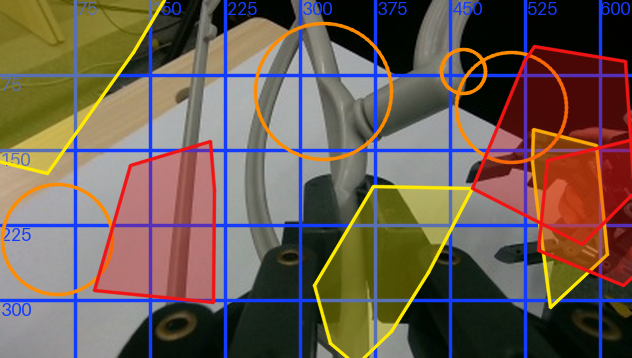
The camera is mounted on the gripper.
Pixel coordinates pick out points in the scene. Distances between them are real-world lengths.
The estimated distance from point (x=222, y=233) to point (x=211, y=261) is 3.2 centimetres.
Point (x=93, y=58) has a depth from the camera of 146.1 centimetres.
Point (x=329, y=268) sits 7.0 centimetres from the camera.
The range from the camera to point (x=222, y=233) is 36.0 centimetres.
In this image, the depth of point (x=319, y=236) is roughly 6.7 centimetres.
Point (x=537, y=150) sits 29.2 centimetres from the camera.
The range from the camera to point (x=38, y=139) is 41.7 centimetres.
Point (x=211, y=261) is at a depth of 34.0 centimetres.
